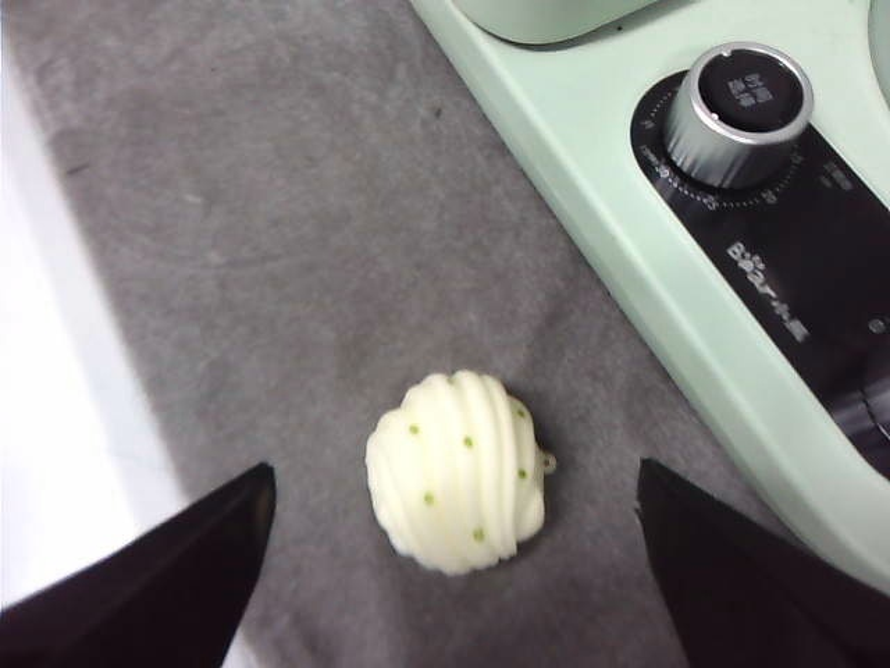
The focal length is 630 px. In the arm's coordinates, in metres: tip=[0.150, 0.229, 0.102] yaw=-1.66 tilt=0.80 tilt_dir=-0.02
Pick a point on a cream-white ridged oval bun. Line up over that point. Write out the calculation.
Cream-white ridged oval bun: at (458, 472)
Spot straight below the gripper: (469, 514)
Gap right in the image ≈ -0.003 m
Gap up in the image ≈ 0.010 m
Image right, in the arm's axes = (cos(yaw), sin(yaw)) = (cos(-1.66), sin(-1.66)) = (-0.089, -0.996)
Image up, in the arm's axes = (-sin(yaw), cos(yaw)) = (0.996, -0.089)
Move = gap right × image right + gap up × image up = -0.003 × (-0.089, -0.996) + 0.010 × (0.996, -0.089) = (0.010, 0.002) m
New position = tip + move = (0.150, 0.229) + (0.010, 0.002) = (0.160, 0.231) m
Length of the move = √(0.010² + 0.002²) = 0.010 m
Already lined up (within 0.02 m)? 0.010 < 0.02, so yes
